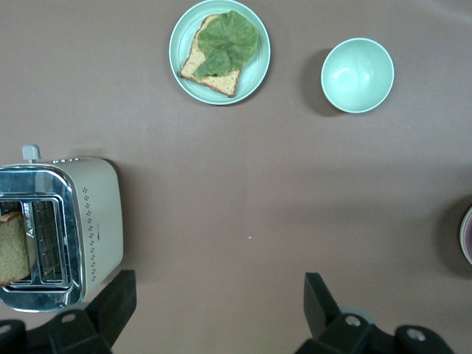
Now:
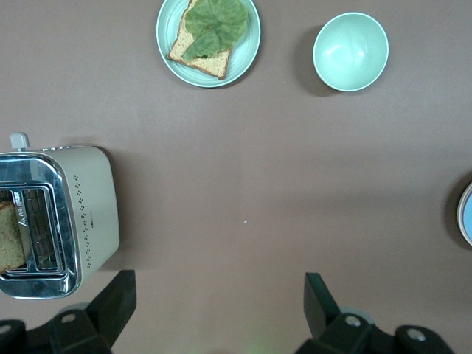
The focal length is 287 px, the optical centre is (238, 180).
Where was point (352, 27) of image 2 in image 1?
[359, 52]
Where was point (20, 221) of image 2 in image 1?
[27, 232]
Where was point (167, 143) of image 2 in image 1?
[175, 157]
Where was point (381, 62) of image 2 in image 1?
[386, 86]
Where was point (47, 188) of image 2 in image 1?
[57, 200]
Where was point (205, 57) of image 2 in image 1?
[216, 75]
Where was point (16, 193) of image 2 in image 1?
[25, 204]
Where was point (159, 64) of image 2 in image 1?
[170, 81]
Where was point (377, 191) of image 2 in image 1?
[381, 210]
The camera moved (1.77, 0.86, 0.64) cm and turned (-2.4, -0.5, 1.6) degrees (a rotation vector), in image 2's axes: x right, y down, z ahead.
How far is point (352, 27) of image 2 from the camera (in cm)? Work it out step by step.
Same point in image 1: (359, 52)
Lens distortion: small
With the camera's turn undone = (359, 52) rotated by (2.4, 0.5, -1.6) degrees = (361, 33)
Disparity in x = 361 − 352 = 9 px, too small to triangulate
Depth by eye ≈ 52.6 cm
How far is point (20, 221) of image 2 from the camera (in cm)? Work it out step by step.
Same point in image 1: (27, 232)
Lens distortion: small
With the camera's turn undone = (27, 232) rotated by (2.4, 0.5, -1.6) degrees = (34, 225)
Disparity in x = 34 − 20 = 14 px
Pixels from centre = 34 − 238 = -204 px
Depth = (focal length × move right − pixels from centre × move ahead) ÷ disparity = (287 × 1.77 − (-204) × 0.64) ÷ 14 = (507.99 − (-130.56)) ÷ 14 = 638.55 ÷ 14 = 45.6 cm
